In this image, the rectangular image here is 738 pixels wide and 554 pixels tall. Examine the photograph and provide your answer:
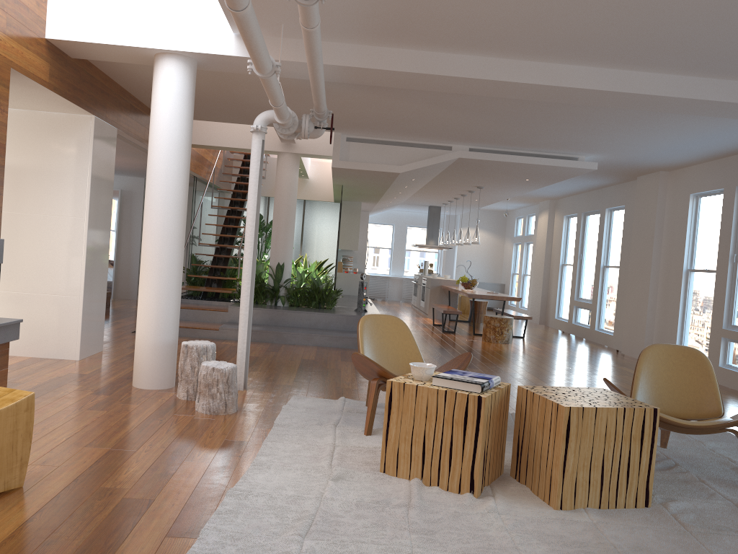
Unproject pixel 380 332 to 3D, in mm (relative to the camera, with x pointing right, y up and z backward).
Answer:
(91, -420, -4864)

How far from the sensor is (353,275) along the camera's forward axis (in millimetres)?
12980

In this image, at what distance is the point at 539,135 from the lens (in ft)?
24.0

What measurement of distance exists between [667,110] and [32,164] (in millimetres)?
5693

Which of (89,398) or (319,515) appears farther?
(89,398)

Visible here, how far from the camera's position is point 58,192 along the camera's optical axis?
232 inches

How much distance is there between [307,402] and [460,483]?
198cm

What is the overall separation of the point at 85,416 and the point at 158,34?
112 inches

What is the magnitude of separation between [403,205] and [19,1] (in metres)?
12.0

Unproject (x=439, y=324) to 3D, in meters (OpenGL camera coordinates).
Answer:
(1.36, -0.90, -12.21)

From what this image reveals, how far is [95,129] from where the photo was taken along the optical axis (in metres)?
5.93

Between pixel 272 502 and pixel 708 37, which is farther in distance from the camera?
pixel 708 37

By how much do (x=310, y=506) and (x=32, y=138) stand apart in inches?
185

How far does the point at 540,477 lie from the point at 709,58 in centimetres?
334

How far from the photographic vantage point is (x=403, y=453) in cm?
339

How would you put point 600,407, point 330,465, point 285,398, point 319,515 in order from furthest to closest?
point 285,398 → point 330,465 → point 600,407 → point 319,515

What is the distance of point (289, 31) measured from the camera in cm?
476

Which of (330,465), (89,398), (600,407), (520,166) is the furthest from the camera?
(520,166)

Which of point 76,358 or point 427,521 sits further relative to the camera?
point 76,358

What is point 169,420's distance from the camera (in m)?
4.20

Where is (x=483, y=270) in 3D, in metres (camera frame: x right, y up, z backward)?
(3.16, 0.17, -17.70)

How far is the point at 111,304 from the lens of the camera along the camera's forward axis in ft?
36.4

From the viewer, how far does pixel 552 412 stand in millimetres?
3223
